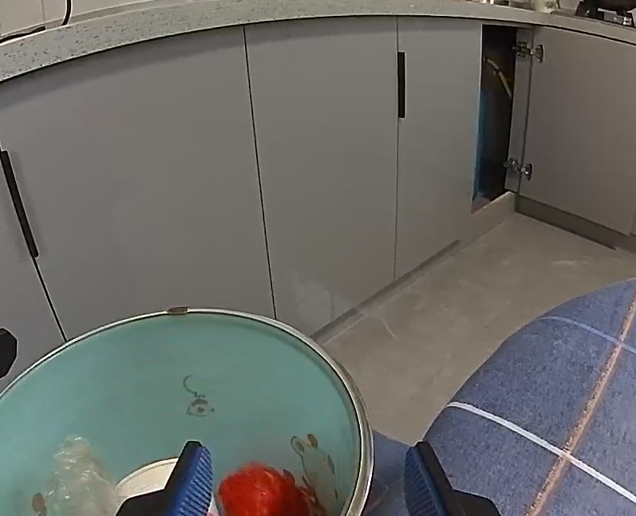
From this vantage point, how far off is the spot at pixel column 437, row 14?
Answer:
About 39.0 inches.
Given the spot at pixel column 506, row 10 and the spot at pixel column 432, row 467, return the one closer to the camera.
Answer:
The spot at pixel column 432, row 467.
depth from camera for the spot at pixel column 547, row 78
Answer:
About 58.6 inches.
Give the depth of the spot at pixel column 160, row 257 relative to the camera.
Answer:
About 28.6 inches.
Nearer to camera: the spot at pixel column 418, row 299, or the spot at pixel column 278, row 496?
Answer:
The spot at pixel column 278, row 496.
